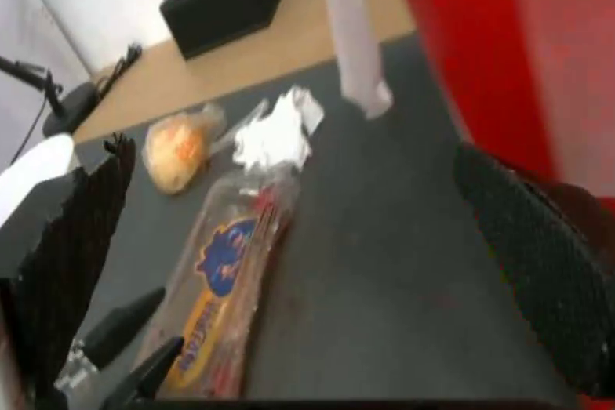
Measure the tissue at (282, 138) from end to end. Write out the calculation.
Physical size: about 7.4 cm
Endpoints: (263, 116), (304, 164)
Size in the image = sqrt((304 - 263)^2 + (164 - 116)^2) = 63 px
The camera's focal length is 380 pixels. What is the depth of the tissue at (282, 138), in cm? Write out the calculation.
Distance from the camera = focal length * physical size / size in the image = 380 * 7.4 / 63 = 44.6 cm
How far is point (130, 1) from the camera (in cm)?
91.3
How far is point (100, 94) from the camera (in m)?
0.884
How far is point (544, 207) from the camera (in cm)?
8.4
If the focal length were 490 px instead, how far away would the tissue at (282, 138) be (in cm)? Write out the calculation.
Distance from the camera = focal length * physical size / size in the image = 490 * 7.4 / 63 = 57.6 cm
